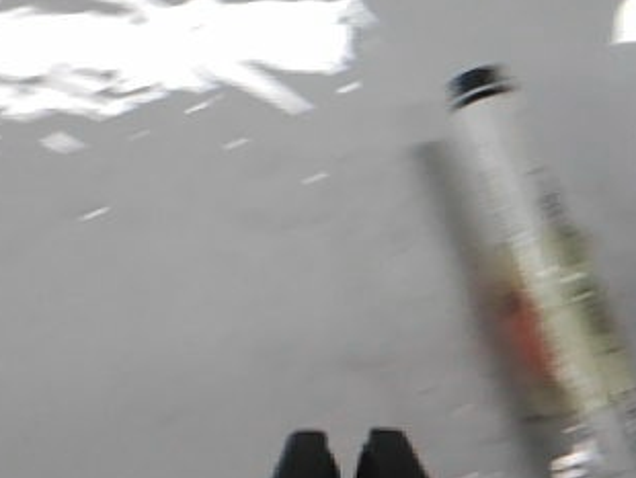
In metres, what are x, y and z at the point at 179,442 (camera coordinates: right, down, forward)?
(-0.028, 0.041, 0.206)

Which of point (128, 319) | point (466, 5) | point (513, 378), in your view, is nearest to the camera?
point (128, 319)

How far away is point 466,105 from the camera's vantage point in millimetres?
238

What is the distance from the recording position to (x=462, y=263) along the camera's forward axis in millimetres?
249

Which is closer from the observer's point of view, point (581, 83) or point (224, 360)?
point (224, 360)

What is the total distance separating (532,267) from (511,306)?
0.058 ft

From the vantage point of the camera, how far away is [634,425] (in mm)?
228

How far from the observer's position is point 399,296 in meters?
0.24

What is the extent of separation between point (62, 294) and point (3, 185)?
0.03 m

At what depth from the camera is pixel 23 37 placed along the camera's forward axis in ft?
0.72

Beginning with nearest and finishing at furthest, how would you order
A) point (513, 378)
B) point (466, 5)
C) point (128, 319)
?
point (128, 319) < point (513, 378) < point (466, 5)

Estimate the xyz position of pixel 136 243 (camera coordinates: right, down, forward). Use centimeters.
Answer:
(-3.9, 0.1, 21.6)

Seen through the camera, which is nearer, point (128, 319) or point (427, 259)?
point (128, 319)

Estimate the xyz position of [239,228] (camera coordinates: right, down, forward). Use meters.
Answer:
(-0.018, -0.002, 0.227)

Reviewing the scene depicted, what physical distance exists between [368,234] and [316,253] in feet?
0.05

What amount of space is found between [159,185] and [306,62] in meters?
0.05

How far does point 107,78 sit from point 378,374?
0.294 ft

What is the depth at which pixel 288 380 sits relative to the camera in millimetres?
220

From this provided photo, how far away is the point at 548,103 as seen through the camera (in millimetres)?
281

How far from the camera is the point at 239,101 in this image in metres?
0.24

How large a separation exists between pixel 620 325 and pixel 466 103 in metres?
0.07

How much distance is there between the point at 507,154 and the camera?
23.5 centimetres

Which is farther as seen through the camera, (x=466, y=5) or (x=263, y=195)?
(x=466, y=5)
